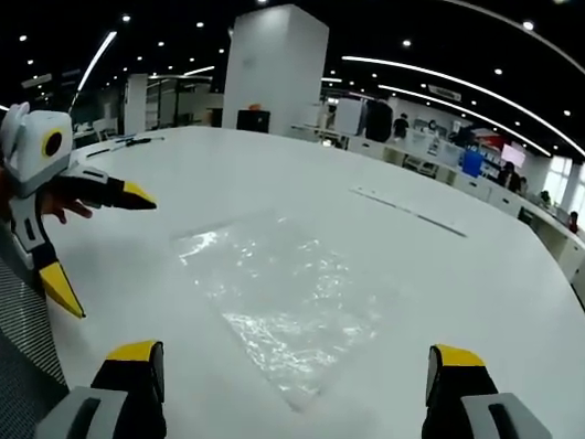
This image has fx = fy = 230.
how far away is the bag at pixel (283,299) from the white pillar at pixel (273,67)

approximately 260.6 cm

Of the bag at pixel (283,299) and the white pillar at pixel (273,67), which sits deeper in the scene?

the white pillar

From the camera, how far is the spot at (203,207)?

approximately 35.4 cm

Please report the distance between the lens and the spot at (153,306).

approximately 16.9 cm

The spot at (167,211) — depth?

approximately 33.0 cm

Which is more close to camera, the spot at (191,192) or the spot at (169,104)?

the spot at (191,192)

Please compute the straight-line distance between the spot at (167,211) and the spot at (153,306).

approximately 19.9 cm

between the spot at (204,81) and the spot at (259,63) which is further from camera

the spot at (204,81)

